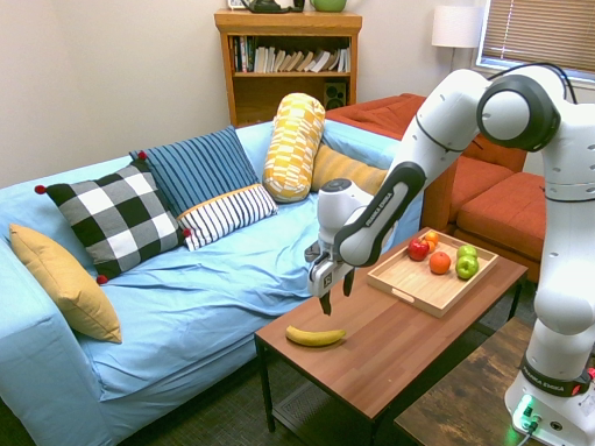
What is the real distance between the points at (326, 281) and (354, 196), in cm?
21.6
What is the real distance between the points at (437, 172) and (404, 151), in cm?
7.3
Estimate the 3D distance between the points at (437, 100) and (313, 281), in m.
0.480
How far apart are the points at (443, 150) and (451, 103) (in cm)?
8.5
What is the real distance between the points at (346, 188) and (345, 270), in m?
0.239
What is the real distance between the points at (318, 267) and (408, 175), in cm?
32.9
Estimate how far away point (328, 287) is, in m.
1.106
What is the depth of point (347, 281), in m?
1.211
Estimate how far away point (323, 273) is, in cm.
105.8
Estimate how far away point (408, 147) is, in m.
0.834
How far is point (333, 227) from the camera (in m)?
1.022
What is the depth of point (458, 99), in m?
0.756
